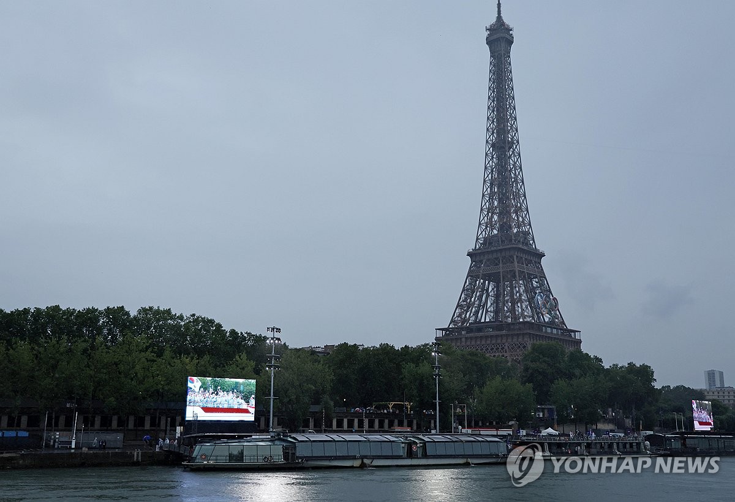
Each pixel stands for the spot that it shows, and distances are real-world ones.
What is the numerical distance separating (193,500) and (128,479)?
15.8m

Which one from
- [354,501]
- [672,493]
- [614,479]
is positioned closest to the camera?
[354,501]

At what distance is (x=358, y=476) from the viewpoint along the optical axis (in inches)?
2781

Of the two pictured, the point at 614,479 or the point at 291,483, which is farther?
the point at 614,479

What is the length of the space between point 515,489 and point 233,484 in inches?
912

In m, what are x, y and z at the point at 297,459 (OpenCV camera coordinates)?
(-7.21, 21.42, 78.44)

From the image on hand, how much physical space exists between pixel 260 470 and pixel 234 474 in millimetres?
4182

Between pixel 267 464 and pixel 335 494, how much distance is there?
2147cm

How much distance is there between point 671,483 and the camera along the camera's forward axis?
70.8 m

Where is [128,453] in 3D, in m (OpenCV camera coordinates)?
(-24.88, 21.03, 79.31)

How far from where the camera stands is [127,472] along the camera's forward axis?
2783 inches

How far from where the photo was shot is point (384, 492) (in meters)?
57.8

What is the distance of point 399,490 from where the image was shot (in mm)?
59438

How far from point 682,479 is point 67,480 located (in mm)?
57735

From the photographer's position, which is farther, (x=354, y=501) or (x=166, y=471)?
(x=166, y=471)

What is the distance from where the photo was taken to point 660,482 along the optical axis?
72.4m

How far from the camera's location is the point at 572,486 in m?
67.3

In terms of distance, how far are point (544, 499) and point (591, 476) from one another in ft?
80.8

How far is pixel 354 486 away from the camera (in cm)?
6172

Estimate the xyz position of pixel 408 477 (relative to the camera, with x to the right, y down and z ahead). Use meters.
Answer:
(3.81, 21.12, 71.25)

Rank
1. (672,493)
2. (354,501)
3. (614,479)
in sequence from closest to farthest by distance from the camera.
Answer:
(354,501), (672,493), (614,479)

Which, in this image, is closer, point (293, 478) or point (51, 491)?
point (51, 491)

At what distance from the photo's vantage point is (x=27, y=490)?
5425cm
